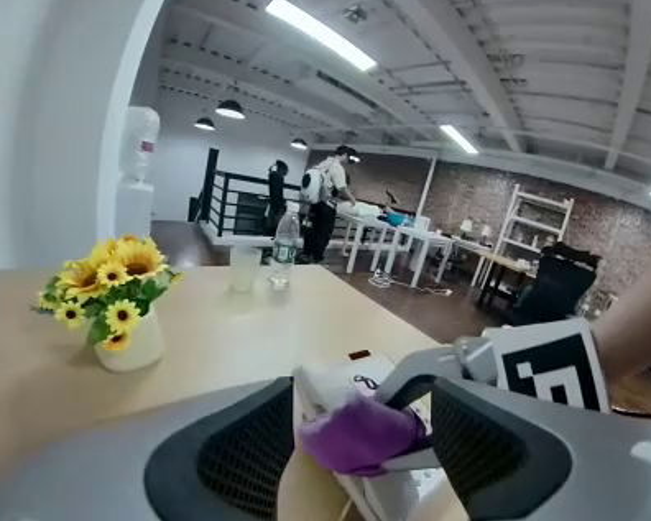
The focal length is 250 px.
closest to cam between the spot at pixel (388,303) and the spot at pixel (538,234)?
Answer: the spot at pixel (388,303)
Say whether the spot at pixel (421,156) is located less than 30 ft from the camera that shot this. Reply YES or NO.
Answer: YES
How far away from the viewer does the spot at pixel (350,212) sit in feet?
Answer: around 11.6 ft
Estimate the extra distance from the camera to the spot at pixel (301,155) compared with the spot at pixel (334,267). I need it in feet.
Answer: around 8.1 ft
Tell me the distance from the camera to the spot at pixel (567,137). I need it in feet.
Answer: around 8.5 ft
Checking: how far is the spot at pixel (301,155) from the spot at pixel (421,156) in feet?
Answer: around 9.5 ft
